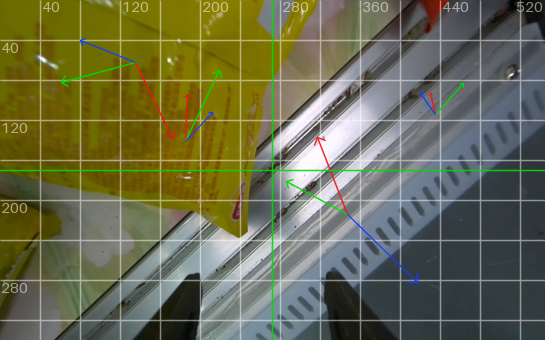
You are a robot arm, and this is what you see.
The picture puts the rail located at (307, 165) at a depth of 150mm.
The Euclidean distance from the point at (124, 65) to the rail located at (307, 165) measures 115mm.
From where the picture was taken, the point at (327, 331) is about 184mm away.
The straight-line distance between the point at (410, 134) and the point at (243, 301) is 172mm.
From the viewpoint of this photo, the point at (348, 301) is 77mm away.
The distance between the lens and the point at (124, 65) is 67mm.
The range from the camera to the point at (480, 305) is 203mm.
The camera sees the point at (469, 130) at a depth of 161mm.
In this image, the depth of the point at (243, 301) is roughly 163mm.
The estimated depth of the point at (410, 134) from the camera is 156mm.
